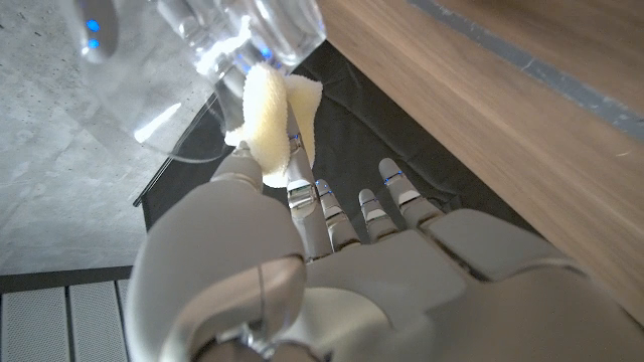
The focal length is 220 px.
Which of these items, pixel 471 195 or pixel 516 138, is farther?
pixel 471 195

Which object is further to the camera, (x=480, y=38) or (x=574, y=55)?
(x=480, y=38)

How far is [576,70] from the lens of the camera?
16.3 cm

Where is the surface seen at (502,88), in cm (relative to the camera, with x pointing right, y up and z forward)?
(18.8, 9.1, 22.6)

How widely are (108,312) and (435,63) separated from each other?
156.6 centimetres

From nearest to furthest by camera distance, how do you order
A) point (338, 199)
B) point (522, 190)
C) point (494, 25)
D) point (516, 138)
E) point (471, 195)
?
1. point (494, 25)
2. point (516, 138)
3. point (522, 190)
4. point (471, 195)
5. point (338, 199)

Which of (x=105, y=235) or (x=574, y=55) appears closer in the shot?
(x=574, y=55)

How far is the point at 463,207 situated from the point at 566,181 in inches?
7.10

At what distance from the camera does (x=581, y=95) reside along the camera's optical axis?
170 millimetres

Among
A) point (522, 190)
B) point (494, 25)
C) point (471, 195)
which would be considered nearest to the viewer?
point (494, 25)

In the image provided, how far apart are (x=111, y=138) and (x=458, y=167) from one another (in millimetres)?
1026

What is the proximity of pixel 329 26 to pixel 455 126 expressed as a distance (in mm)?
338

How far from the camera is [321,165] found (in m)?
0.562

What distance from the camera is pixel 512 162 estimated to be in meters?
0.289

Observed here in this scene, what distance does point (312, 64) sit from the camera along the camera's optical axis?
2.183ft

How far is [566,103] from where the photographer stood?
0.600ft

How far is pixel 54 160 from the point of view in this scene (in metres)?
0.723

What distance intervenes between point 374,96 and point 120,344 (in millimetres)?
1500

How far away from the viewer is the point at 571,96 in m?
0.177

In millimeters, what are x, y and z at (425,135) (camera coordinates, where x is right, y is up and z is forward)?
(221, 97, 458)

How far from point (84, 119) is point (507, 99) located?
1.023m

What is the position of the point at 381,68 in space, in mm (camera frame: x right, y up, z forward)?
(122, 204, 421)

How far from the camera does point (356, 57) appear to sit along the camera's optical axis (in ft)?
1.597
